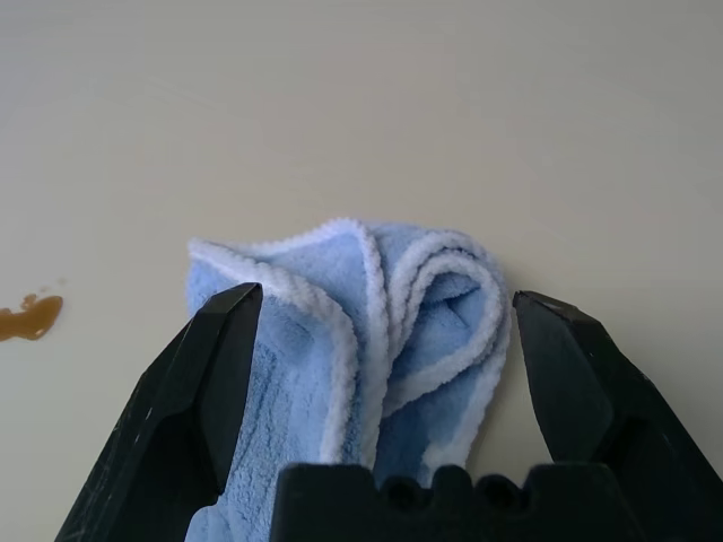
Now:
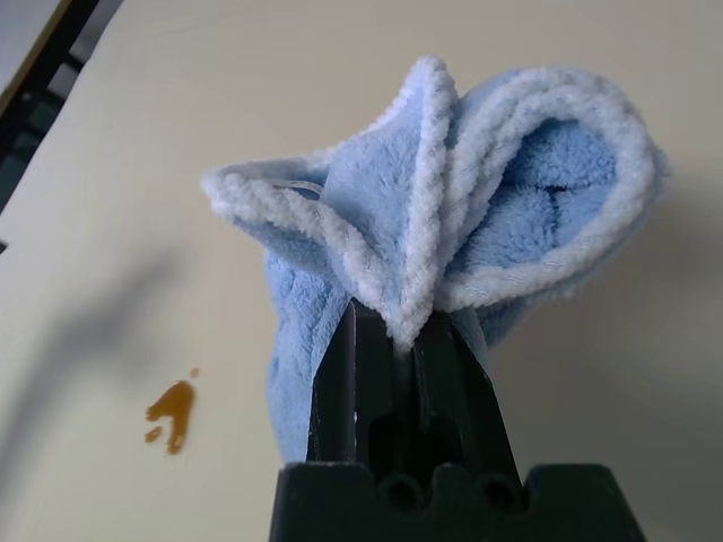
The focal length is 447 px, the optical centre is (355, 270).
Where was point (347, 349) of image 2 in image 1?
on the gripper
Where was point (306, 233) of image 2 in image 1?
moved
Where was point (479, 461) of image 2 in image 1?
on the gripper
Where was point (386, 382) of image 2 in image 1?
on the gripper
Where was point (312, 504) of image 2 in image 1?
on the gripper
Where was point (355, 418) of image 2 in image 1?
on the gripper
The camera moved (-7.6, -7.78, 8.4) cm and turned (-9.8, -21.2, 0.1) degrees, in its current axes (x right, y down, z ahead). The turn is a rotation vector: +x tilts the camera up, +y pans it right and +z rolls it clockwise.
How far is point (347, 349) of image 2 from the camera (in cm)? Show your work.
Same point in image 1: it moves with the camera, so can't triangulate
Estimated depth ≈ 9.8 cm
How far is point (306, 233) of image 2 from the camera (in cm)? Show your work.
Same point in image 1: it moved, so can't triangulate
Estimated depth ≈ 10.6 cm
